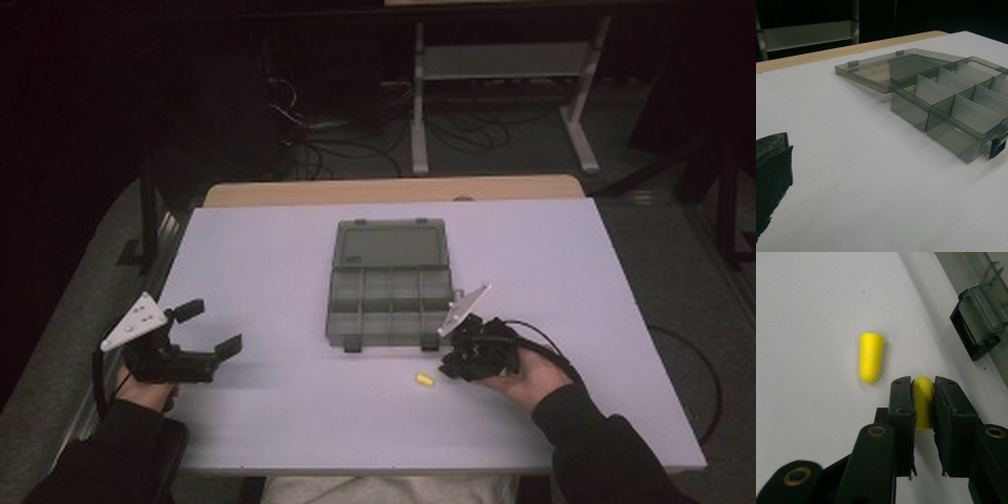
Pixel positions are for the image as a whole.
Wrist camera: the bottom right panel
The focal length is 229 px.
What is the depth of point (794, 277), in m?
0.14
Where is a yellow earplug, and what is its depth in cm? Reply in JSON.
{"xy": [922, 402], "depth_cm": 8.8}
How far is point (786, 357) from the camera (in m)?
0.13
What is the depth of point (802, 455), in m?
0.11
